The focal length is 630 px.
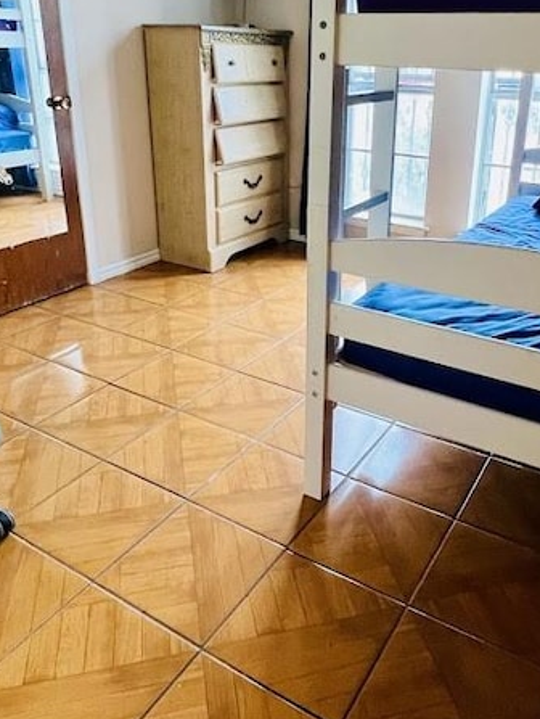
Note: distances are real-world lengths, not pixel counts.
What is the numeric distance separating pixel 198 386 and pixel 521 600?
1.36m

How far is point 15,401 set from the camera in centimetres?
240

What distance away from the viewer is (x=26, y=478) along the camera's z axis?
6.57 ft

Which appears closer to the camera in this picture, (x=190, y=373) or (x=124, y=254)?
(x=190, y=373)

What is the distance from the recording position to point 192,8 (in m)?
3.58

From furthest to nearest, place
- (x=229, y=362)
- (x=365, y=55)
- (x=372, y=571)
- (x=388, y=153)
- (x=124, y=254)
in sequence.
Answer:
(x=124, y=254) > (x=229, y=362) > (x=388, y=153) > (x=372, y=571) > (x=365, y=55)

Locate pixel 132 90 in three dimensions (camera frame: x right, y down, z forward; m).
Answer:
(-0.75, -1.48, 3.34)

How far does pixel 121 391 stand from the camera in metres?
2.43

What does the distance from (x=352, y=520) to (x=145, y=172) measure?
253 cm

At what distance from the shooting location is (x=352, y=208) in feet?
6.14

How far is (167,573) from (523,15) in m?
1.47

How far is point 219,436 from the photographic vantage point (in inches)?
85.1

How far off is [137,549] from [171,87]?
8.24 feet

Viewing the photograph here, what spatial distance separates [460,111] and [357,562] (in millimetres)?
2720

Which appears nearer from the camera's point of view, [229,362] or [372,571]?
[372,571]

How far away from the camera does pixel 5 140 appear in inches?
112

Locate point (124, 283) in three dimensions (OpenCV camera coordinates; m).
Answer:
(-0.78, -0.44, 3.49)

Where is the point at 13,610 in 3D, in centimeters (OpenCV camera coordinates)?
(-57, 55, 157)

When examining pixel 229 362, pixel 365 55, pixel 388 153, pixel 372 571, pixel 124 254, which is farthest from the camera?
pixel 124 254

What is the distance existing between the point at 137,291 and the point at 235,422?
1.40 metres

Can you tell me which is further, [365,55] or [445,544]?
[445,544]

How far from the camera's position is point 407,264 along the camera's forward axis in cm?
142

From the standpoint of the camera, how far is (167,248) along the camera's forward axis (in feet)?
12.4
